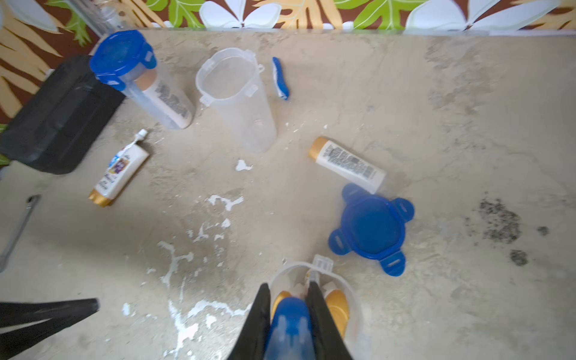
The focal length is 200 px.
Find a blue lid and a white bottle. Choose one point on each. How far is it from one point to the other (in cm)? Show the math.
Blue lid: pixel (124, 49), depth ~ 29.4 cm
White bottle: pixel (331, 155), depth ~ 31.7 cm
Gap in the image plane ~ 33.6 cm
Depth gap = 31.7 - 29.4 = 2.3 cm
Straight-line distance = sqrt(gap in the image plane**2 + depth gap**2) = sqrt(33.6**2 + 2.3**2) = 33.7 cm
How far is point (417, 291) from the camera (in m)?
0.261
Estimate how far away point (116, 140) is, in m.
0.438
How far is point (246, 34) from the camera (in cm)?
49.3
